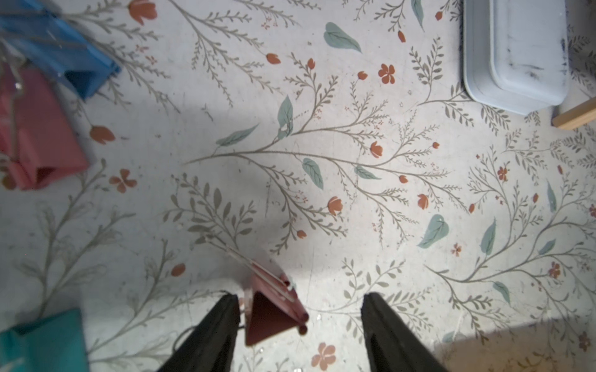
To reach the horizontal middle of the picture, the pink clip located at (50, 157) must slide right.
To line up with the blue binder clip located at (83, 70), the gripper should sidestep left.
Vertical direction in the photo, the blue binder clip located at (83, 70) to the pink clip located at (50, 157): down.
